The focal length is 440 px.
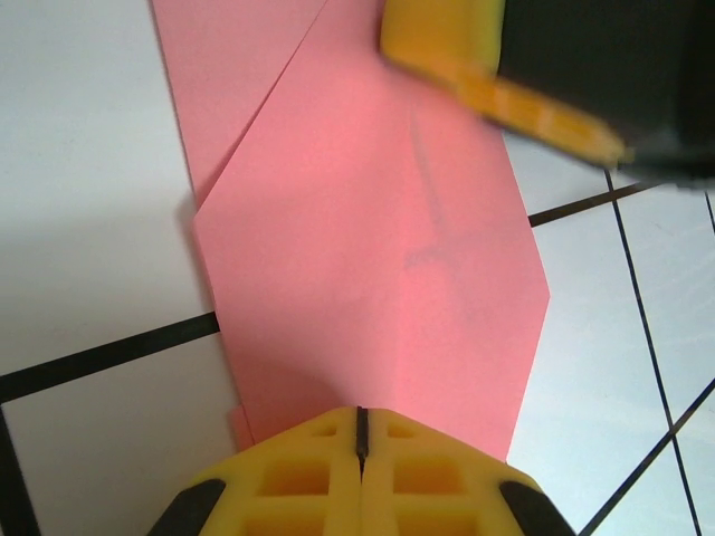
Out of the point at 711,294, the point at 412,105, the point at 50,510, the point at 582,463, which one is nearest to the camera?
the point at 50,510

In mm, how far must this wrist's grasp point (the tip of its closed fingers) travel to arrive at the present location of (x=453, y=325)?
40

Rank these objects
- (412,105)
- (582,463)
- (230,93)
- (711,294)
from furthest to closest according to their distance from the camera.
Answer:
(711,294), (582,463), (412,105), (230,93)

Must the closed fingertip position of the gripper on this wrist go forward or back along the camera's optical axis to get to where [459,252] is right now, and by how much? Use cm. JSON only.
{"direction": "forward", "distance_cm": 3.0}

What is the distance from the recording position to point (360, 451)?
0.237 feet

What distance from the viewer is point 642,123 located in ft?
0.258

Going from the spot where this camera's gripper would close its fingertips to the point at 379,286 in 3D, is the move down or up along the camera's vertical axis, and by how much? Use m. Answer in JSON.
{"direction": "up", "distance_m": 0.030}

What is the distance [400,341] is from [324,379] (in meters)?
0.023

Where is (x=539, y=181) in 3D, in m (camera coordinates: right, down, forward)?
(0.062, -0.030, 0.149)

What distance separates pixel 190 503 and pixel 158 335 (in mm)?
31

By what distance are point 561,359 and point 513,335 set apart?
0.025 meters

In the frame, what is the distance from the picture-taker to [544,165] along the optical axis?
15.1cm

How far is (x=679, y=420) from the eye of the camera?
0.184 meters

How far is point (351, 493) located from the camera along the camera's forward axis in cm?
6.2

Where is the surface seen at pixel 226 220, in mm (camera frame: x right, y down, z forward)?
(-26, -10, 88)

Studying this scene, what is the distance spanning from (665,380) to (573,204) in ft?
0.290

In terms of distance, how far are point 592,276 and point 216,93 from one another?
14.0 centimetres

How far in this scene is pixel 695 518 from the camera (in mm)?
182

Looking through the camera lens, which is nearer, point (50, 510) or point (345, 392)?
point (50, 510)

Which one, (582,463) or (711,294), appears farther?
(711,294)

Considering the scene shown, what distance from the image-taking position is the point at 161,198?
8.2 centimetres

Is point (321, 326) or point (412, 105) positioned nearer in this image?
point (321, 326)

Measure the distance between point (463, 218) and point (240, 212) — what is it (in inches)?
2.56

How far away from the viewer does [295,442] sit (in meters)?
0.076

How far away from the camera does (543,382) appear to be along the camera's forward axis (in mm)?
137

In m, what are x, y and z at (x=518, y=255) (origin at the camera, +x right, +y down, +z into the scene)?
(0.051, -0.005, 0.138)

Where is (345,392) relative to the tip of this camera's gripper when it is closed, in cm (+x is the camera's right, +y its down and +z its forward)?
(-0.4, -0.7, 0.5)
